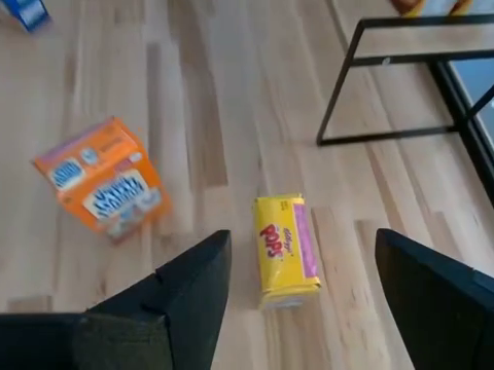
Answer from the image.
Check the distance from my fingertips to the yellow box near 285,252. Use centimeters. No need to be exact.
Distance is 13 cm.

